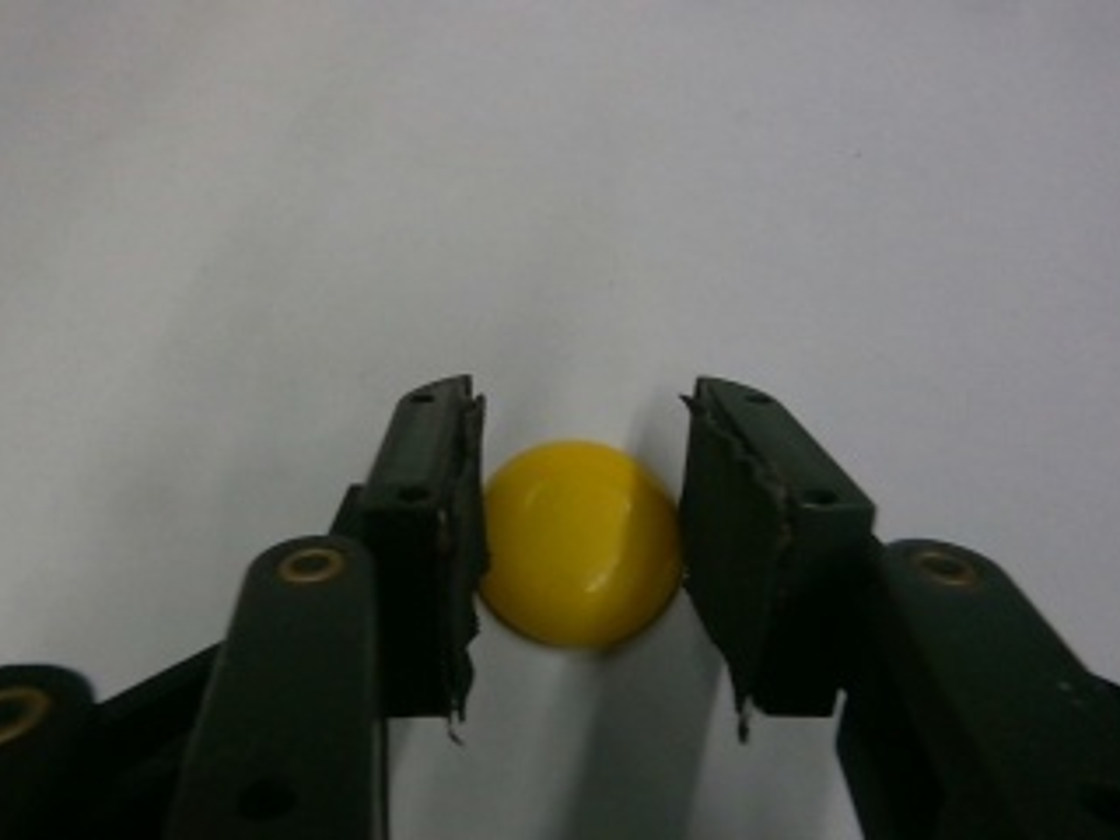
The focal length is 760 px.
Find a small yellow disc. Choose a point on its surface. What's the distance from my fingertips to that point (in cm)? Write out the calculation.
Where the fingertips would meet: pixel (580, 464), depth ≈ 11.2 cm
Small yellow disc: pixel (579, 586), depth ≈ 8.8 cm
Ahead = object depth − fingertip depth = 8.8 − 11.2 = -2.4 cm
Right of the fingertips ≈ -0.2 cm
Down from the fingertips ≈ 1.3 cm
Total distance = √(ahead² + right² + down²) = √((-2.4)² + (-0.2)² + 1.3²) = 2.7 cm
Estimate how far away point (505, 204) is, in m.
0.131
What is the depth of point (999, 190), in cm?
13.3
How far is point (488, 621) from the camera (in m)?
0.096
